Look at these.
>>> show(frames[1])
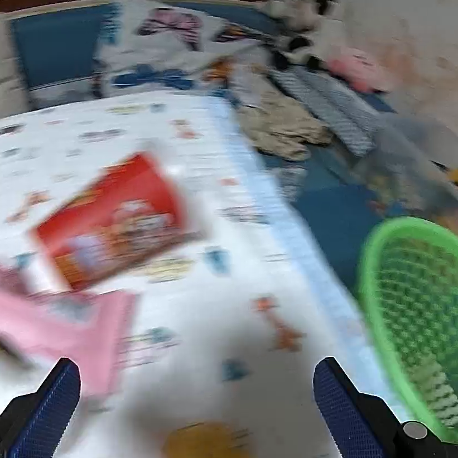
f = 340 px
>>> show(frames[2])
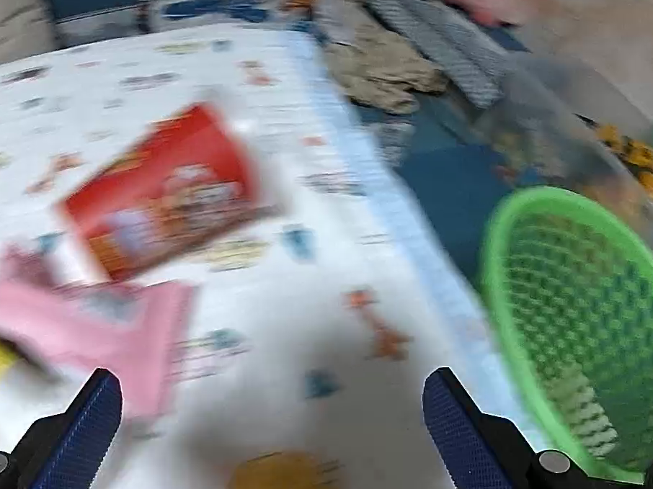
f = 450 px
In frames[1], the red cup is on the left.
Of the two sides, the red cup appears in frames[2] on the left.
